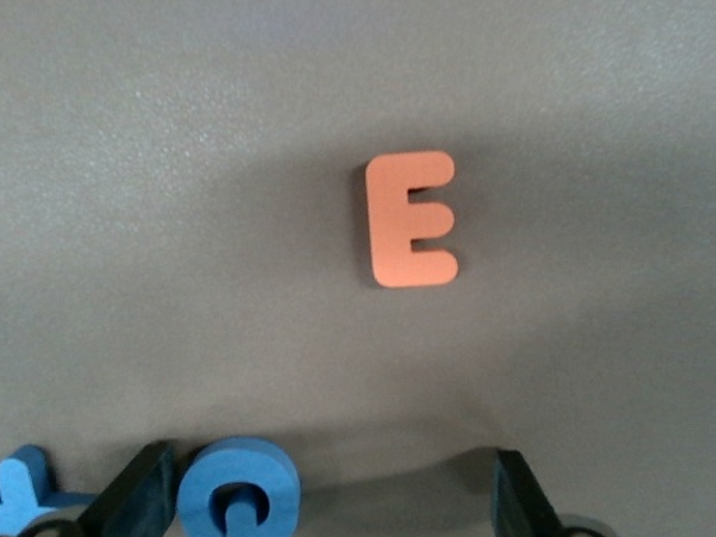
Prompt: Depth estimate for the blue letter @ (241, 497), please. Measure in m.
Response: 0.142 m

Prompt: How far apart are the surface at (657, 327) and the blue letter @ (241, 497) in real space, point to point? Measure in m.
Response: 0.118 m

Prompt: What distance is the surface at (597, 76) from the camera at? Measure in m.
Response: 0.130 m

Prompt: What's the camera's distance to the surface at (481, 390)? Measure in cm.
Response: 14.3 cm

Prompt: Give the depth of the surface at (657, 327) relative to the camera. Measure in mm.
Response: 141 mm

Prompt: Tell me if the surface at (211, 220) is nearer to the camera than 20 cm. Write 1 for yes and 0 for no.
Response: 1

